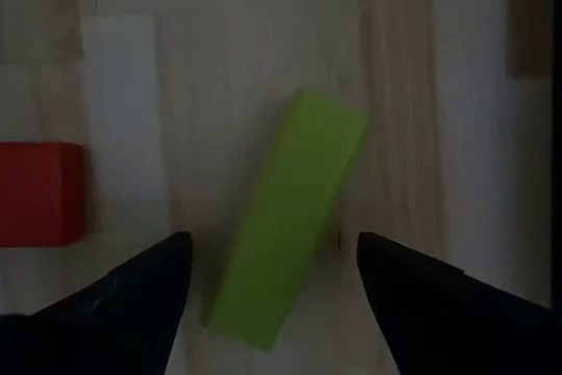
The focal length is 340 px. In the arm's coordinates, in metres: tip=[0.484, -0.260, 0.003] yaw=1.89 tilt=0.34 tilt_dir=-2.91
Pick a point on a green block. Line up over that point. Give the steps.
Green block: pixel (305, 171)
Where the gripper would land: (277, 245)
Gap right in the picture ≈ 0.007 m
Gap up in the picture ≈ 0.024 m
Picture right, in the arm's axes = (cos(yaw), sin(yaw)) = (cos(1.89), sin(1.89)) = (-0.314, 0.949)
Picture up, in the arm's axes = (-sin(yaw), cos(yaw)) = (-0.949, -0.314)
Move = gap right × picture right + gap up × picture up = 0.007 × (-0.314, 0.949) + 0.024 × (-0.949, -0.314) = (-0.025, -0.001) m
Target = tip + move = (0.484, -0.260) + (-0.025, -0.001) = (0.459, -0.261) m
Distance to move = √((-0.025)² + (-0.001)²) = 0.025 m
Already lined up (within 0.02 m)? 0.025 ≥ 0.02, so no
